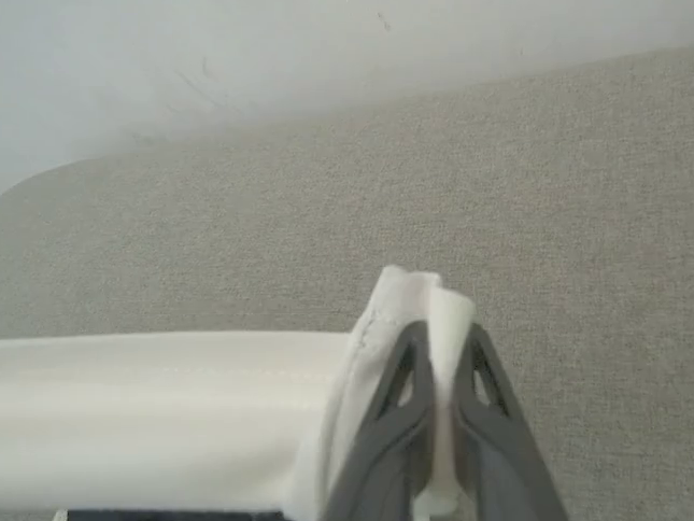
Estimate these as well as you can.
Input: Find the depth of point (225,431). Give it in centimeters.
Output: Roughly 11.2 cm.
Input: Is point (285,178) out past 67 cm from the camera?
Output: No.
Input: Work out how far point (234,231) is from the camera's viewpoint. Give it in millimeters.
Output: Roughly 410 mm.
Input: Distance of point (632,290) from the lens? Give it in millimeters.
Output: Roughly 240 mm.
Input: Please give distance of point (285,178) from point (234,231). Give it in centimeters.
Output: Roughly 5.8 cm.
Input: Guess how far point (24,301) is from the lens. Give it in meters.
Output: Roughly 0.492 m.
